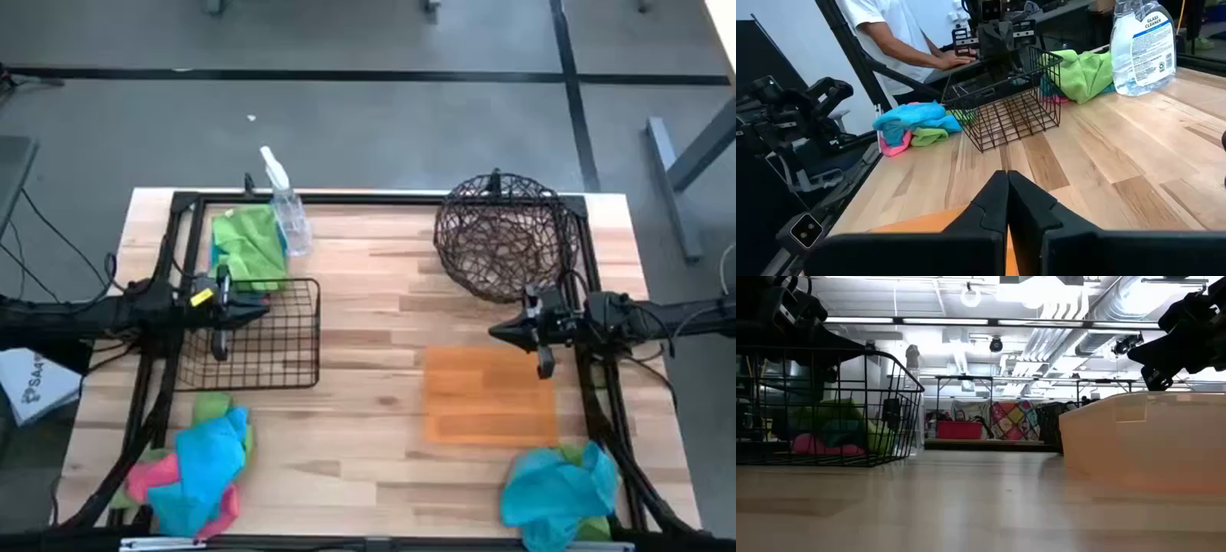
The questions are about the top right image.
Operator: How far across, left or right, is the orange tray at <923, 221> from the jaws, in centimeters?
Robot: It's 7.5 cm to the left.
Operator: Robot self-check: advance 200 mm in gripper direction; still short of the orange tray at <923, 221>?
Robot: nope
